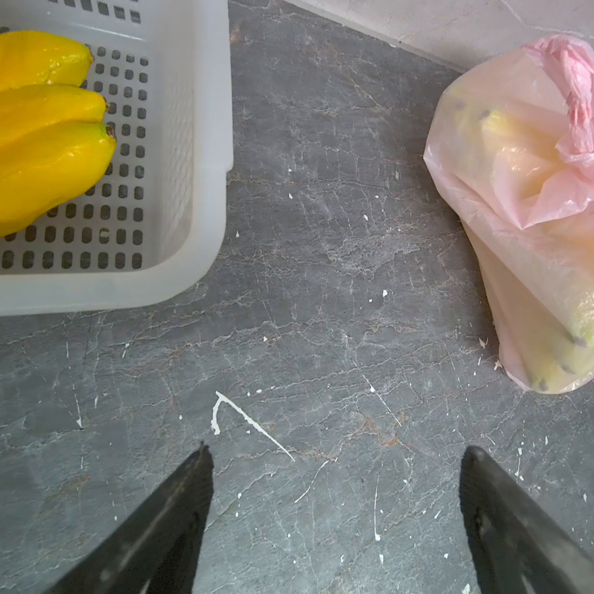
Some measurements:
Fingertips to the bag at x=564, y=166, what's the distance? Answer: 24.6 cm.
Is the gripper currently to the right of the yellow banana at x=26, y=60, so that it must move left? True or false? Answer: True.
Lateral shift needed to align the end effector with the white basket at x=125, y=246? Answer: Left 14.2 cm.
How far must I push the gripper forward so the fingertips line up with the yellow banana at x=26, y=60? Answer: 14.7 cm.
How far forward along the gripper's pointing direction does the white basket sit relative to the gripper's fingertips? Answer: 14.7 cm.
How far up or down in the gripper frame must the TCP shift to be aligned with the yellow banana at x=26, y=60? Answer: Up 10.8 cm.
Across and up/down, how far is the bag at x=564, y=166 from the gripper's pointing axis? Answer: Right 15.9 cm and up 5.2 cm.
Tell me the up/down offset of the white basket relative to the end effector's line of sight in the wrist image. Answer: Up 0.8 cm.
